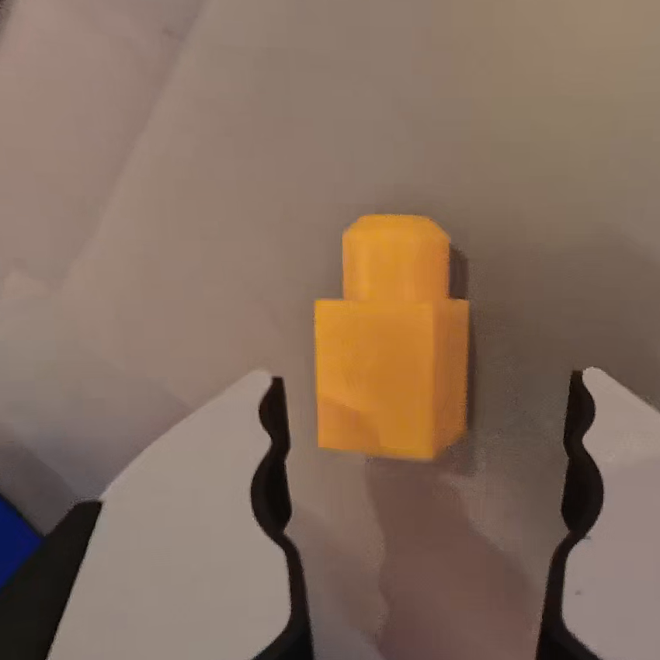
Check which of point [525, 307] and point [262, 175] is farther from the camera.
point [262, 175]
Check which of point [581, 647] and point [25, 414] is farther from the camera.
point [25, 414]
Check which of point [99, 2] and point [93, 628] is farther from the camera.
point [99, 2]
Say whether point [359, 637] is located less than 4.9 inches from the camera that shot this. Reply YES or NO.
NO
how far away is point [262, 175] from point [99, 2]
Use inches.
2.9 inches
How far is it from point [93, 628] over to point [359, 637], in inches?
5.8 inches
